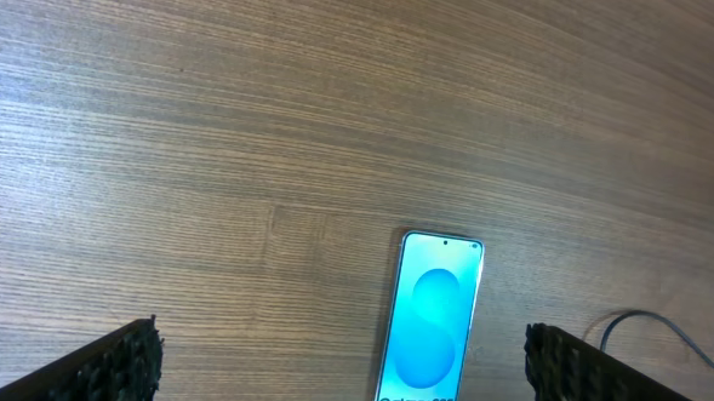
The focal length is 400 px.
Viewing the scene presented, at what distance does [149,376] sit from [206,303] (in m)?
0.18

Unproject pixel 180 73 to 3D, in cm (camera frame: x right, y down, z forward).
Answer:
(-11.4, -8.2, 25.2)

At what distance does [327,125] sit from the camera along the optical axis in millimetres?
282

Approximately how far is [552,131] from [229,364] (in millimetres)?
318

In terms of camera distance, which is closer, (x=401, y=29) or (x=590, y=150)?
(x=401, y=29)

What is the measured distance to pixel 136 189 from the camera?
24.7cm

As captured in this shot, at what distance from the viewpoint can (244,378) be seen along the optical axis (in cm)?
27.2

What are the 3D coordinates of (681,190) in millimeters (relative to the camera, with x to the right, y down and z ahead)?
(324, -10, 392)

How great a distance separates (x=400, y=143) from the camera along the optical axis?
0.982 ft

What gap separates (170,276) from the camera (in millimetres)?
255

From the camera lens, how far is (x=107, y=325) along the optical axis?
0.804 feet

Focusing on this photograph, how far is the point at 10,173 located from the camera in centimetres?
22.6

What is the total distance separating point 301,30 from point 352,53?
39 mm

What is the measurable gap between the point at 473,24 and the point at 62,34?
0.931 ft

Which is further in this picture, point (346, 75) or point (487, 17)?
point (487, 17)

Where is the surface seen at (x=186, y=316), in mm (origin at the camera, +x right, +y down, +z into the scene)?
(-114, 78, 259)

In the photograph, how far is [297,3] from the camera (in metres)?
0.27

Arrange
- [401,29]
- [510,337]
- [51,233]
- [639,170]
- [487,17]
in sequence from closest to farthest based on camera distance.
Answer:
[51,233] → [401,29] → [487,17] → [510,337] → [639,170]

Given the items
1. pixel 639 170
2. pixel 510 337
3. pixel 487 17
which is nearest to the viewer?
pixel 487 17

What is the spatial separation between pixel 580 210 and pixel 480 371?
168mm

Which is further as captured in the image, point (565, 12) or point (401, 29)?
point (565, 12)

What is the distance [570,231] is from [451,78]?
0.18 meters

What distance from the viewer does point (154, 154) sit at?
0.818 feet
